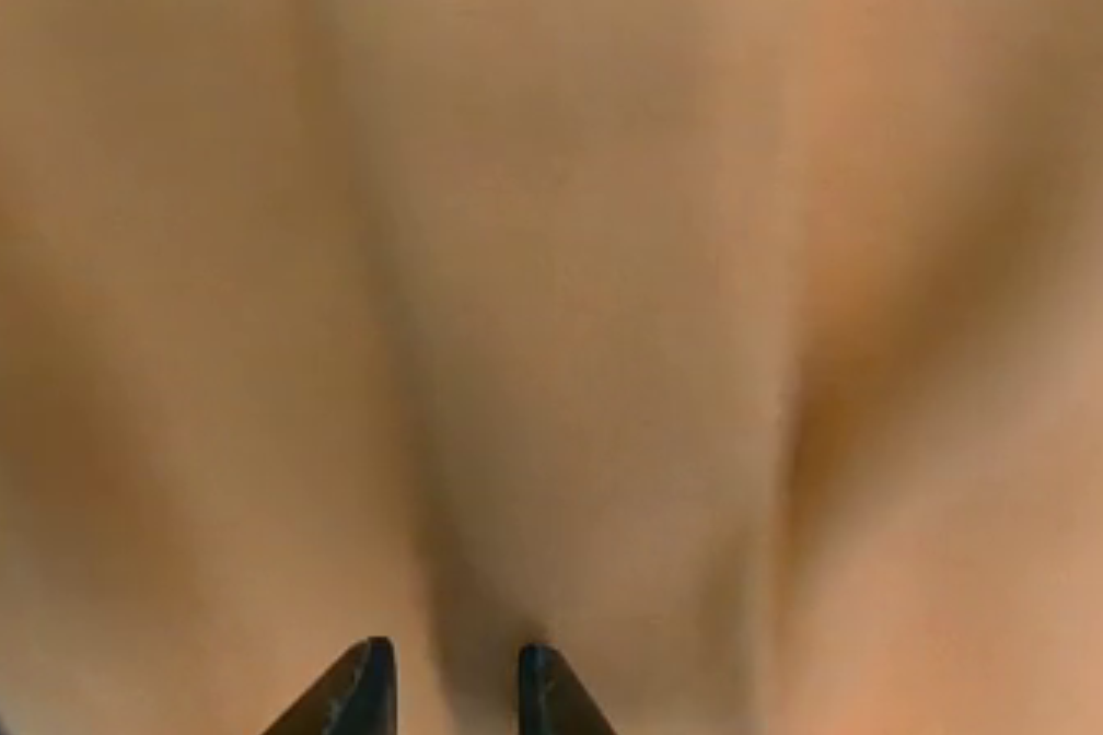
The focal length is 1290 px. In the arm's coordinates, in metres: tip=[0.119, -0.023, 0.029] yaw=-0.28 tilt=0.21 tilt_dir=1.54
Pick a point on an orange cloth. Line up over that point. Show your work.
Orange cloth: pixel (874, 228)
Going straight down, the gripper lands at: (460, 601)
Offset right in the image ≈ 0.042 m
Offset up in the image ≈ 0.050 m
Image right, in the arm's axes = (cos(yaw), sin(yaw)) = (cos(-0.28), sin(-0.28)) = (0.961, -0.276)
Image up, in the arm's axes = (-sin(yaw), cos(yaw)) = (0.276, 0.961)
Move = offset right × image right + offset up × image up = 0.042 × (0.961, -0.276) + 0.050 × (0.276, 0.961) = (0.054, 0.036) m
New position = tip + move = (0.119, -0.023) + (0.054, 0.036) = (0.173, 0.013) m
Distance to move = √(0.054² + 0.036²) = 0.065 m
Lined up before moving (within 0.02 m)? 0.065 ≥ 0.02, so no
